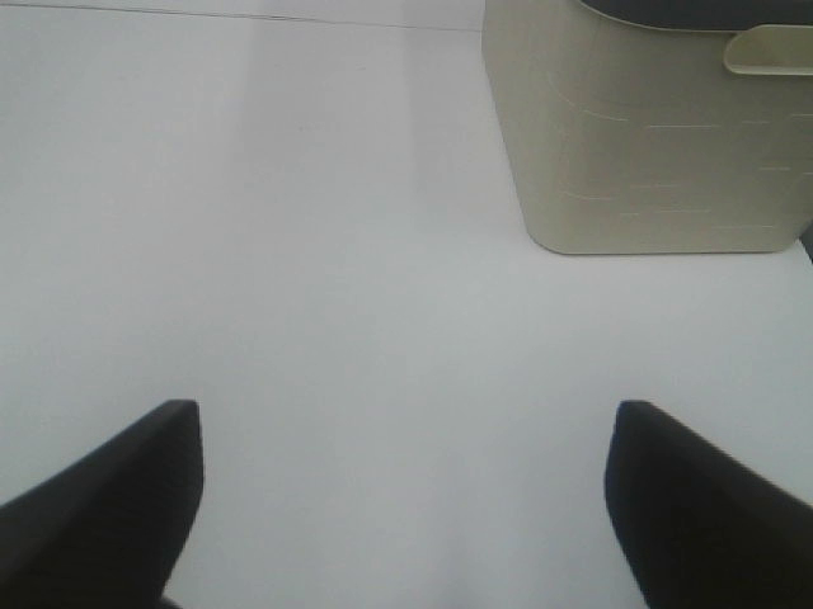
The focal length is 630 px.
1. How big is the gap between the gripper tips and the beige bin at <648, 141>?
From the end effector fingertips to the beige bin at <648, 141> it is 13.3 inches.
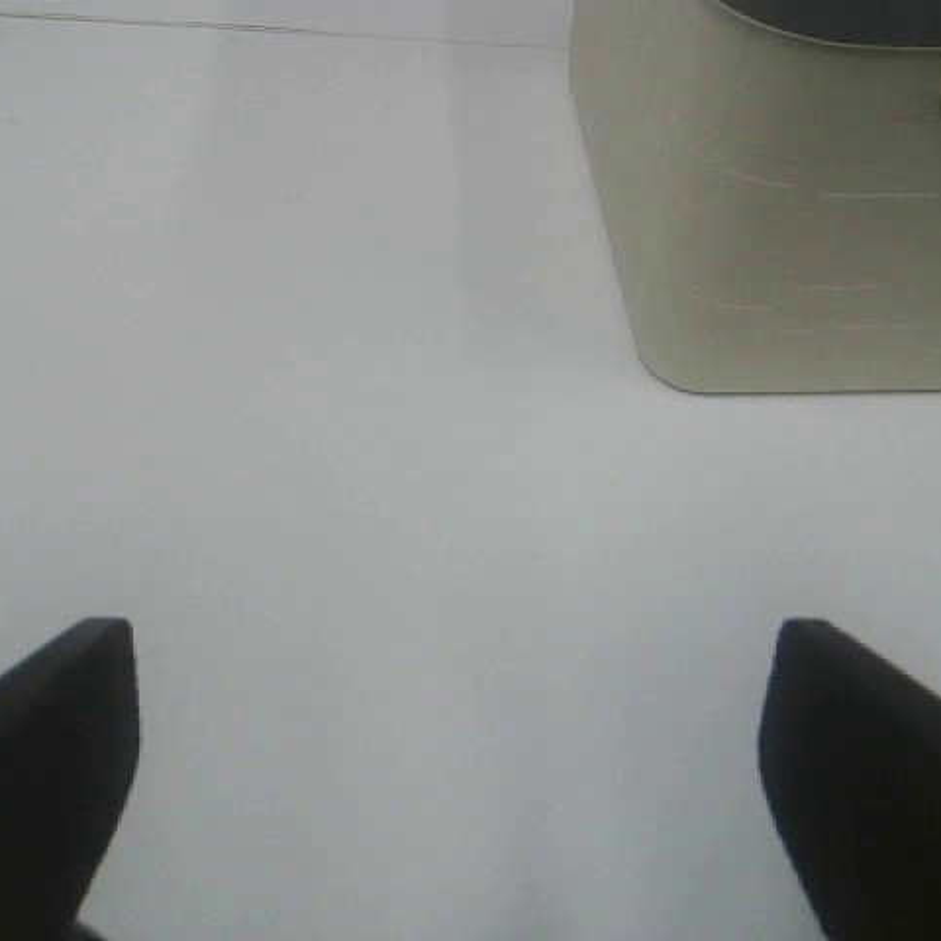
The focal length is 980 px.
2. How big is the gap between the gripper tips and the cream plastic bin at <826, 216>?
From the end effector fingertips to the cream plastic bin at <826, 216> it is 13.3 inches.
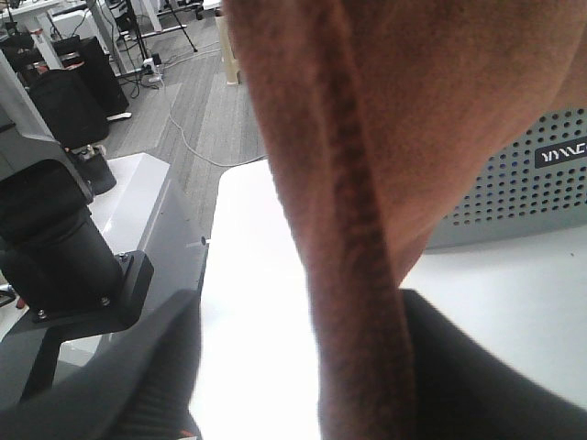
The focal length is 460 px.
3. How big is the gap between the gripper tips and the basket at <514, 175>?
From the end effector fingertips to the basket at <514, 175> it is 14.6 inches.
